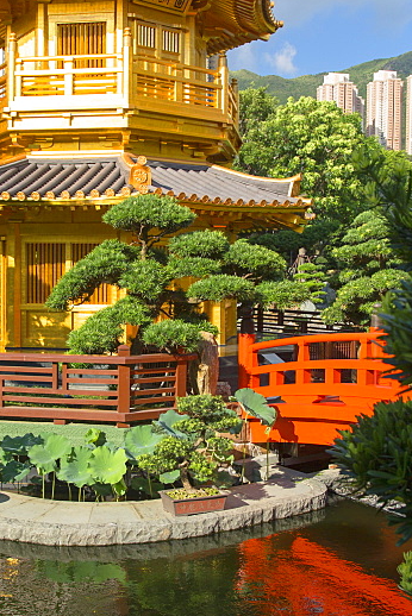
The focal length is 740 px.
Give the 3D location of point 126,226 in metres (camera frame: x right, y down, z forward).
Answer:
(-1.18, -1.21, 10.88)

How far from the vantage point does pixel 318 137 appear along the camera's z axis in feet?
93.7

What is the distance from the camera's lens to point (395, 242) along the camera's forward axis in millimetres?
3117

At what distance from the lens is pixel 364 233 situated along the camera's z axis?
1820 cm

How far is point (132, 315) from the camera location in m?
10.5

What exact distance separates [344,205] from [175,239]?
18292mm

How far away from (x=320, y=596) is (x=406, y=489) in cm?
569

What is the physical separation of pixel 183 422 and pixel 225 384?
2.66 m

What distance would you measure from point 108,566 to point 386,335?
23.2 ft

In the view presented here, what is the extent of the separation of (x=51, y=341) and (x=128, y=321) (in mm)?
4232

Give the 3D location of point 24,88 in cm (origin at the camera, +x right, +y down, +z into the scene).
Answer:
(-363, -439, 1458)

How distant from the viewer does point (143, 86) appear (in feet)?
48.1

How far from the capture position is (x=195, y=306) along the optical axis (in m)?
11.4

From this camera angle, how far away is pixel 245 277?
11.4m

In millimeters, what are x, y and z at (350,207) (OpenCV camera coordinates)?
(5311, -3713, 27269)

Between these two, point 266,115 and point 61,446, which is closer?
point 61,446

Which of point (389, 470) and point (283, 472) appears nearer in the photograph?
point (389, 470)

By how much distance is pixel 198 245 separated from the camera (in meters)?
10.6

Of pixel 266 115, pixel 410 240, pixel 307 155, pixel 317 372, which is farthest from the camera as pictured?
pixel 266 115

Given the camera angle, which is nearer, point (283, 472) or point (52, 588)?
point (52, 588)

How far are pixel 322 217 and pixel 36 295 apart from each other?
52.0 ft

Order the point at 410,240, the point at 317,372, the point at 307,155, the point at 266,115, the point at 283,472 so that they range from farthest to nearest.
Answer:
the point at 266,115
the point at 307,155
the point at 317,372
the point at 283,472
the point at 410,240

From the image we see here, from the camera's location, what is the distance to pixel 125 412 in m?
10.8
